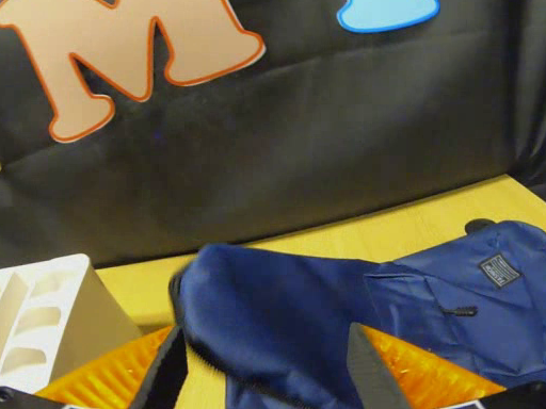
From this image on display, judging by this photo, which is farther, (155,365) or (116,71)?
(116,71)

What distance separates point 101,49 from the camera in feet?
1.283

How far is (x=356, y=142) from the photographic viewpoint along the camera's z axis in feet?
1.639

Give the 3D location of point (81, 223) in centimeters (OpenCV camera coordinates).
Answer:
(-36.6, 4.4, 58.2)

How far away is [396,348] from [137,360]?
97mm

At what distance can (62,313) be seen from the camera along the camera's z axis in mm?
276

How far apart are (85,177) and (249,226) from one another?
11.93 inches

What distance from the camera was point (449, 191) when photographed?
565 millimetres

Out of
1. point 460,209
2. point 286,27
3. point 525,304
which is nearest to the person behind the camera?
point 525,304

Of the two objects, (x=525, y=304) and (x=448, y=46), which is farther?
(x=448, y=46)

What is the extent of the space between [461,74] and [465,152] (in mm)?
157

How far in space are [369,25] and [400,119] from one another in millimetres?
168

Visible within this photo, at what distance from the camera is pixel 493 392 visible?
75 mm

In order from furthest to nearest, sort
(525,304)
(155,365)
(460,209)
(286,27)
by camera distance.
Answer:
(460,209) > (286,27) > (525,304) > (155,365)

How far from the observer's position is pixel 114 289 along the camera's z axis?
0.595 meters

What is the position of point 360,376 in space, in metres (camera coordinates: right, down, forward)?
(0.034, 0.076, 0.115)

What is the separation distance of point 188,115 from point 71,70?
198 mm

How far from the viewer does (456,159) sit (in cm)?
52.2

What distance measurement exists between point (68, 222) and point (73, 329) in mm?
377

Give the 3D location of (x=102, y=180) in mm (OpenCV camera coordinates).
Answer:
(-288, -44, 527)

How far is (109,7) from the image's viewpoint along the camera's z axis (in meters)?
0.356

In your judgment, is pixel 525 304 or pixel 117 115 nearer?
pixel 525 304

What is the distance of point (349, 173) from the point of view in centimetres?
53.2
